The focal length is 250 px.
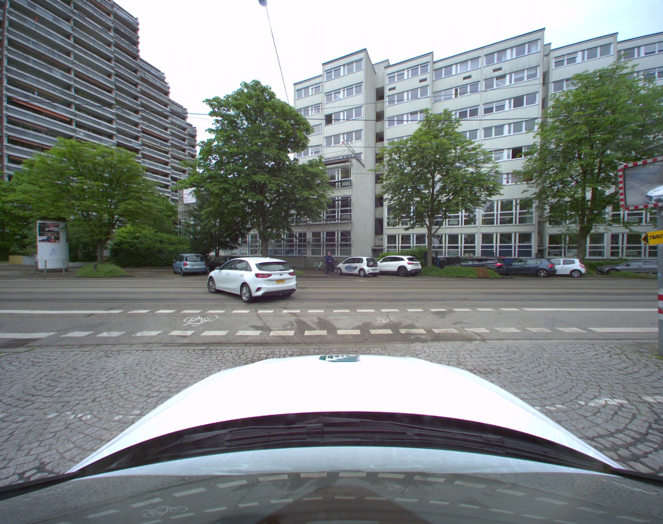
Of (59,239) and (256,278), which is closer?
(256,278)

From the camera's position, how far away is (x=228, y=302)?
8.22 m

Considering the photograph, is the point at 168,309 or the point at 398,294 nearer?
the point at 168,309

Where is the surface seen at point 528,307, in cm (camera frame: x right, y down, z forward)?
(579, 141, 747)

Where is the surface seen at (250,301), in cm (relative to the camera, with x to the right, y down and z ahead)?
(-275, 129, 796)

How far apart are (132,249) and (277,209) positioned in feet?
53.0

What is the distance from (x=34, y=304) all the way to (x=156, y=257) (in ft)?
59.1

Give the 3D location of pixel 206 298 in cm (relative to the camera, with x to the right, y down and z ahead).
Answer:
(-460, 133, 879)

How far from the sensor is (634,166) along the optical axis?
3.90m

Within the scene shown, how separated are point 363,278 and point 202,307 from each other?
11.3m

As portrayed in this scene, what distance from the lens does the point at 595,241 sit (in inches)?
1188

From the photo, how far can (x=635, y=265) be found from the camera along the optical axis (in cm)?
2008

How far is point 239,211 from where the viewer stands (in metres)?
20.6

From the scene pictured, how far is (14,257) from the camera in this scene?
88.0 ft

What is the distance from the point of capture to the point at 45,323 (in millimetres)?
5989

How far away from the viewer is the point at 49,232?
18613 millimetres

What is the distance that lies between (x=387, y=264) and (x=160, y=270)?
2013 cm

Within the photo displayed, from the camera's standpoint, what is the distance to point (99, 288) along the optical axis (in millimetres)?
11213

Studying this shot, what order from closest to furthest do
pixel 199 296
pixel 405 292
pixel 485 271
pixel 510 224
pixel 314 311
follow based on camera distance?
pixel 314 311 < pixel 199 296 < pixel 405 292 < pixel 485 271 < pixel 510 224

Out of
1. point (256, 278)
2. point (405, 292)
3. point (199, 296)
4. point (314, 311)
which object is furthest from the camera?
point (405, 292)

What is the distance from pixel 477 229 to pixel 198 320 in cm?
3123

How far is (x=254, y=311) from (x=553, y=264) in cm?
2129
